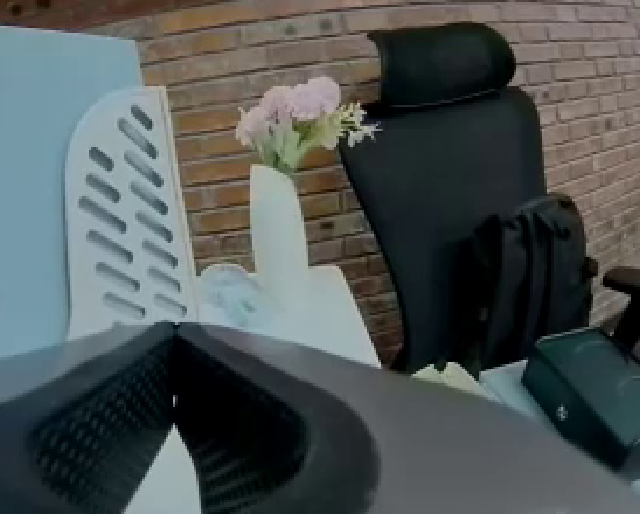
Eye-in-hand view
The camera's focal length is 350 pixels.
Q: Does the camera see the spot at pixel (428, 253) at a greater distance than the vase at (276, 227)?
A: Yes
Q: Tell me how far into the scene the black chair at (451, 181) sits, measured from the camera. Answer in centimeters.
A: ~68.1 centimeters
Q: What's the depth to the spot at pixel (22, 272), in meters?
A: ~0.160 meters
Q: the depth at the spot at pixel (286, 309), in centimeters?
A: ~50.3 centimeters
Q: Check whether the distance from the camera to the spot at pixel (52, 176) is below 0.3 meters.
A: Yes
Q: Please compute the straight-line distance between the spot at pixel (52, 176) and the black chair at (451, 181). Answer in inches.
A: ~26.1 inches
